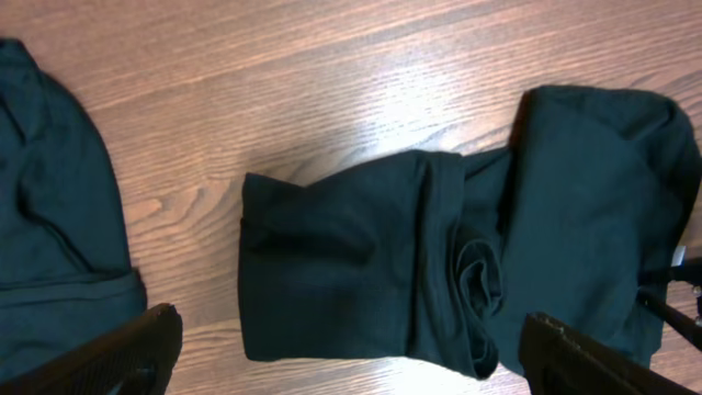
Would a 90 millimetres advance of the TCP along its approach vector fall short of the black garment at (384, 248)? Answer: Yep.
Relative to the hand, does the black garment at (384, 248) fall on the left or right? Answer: From what I can see, right.
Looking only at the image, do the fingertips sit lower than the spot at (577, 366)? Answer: Nope.
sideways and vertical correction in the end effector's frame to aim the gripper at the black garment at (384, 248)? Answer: You'd move 26 millimetres right and 91 millimetres down.
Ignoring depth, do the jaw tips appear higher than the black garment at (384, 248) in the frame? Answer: Nope.
